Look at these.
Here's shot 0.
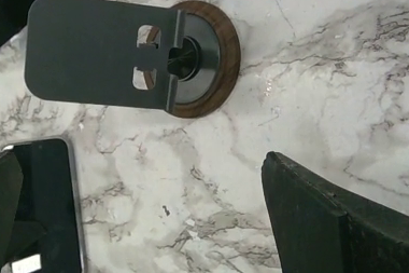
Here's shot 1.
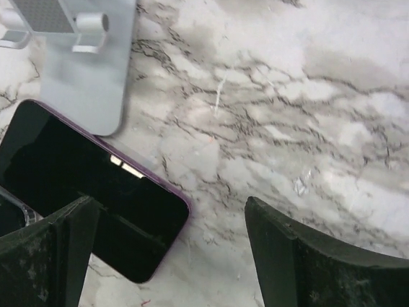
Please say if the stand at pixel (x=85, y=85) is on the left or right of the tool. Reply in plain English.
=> Pretty sure it's left.
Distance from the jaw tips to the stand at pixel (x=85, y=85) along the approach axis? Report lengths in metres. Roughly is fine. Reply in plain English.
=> Roughly 0.09 m.
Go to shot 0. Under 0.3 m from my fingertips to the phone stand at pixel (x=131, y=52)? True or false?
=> True.
